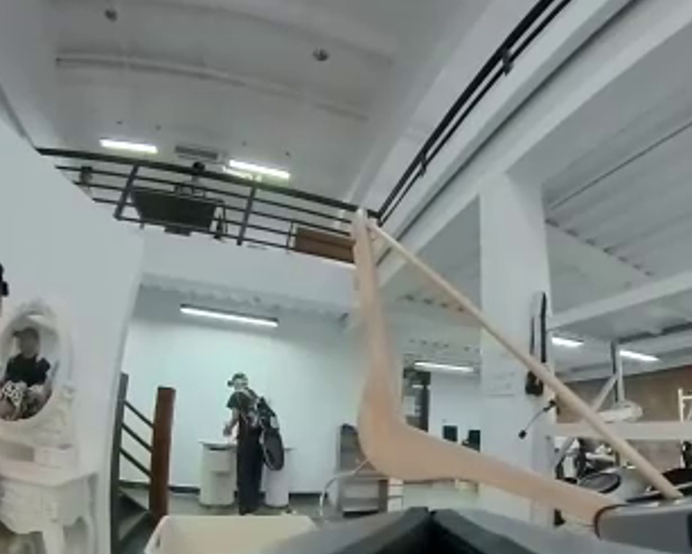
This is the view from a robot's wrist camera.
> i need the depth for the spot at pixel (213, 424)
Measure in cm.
420 centimetres
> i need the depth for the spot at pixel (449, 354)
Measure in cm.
533 centimetres
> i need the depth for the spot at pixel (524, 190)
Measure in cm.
155 centimetres
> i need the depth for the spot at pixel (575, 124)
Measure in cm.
121 centimetres
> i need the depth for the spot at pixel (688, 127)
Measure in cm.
118 centimetres
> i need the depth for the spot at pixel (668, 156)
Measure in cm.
138 centimetres
